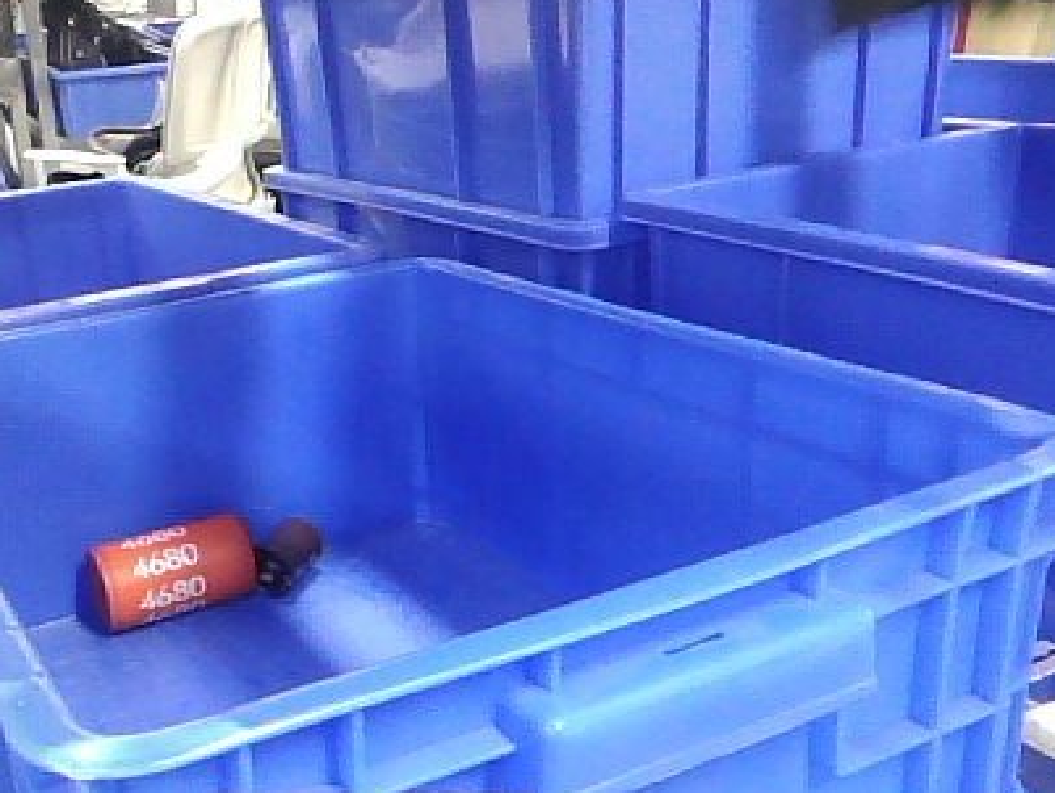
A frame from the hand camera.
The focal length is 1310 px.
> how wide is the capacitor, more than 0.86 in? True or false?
true
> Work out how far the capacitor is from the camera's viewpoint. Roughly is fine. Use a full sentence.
The depth of the capacitor is 26 in.
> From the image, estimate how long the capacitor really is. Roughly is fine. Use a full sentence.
At full length, the capacitor measures close to 5 in.
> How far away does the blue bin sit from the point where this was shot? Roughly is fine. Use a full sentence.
The blue bin appears at a camera distance of 13 in.
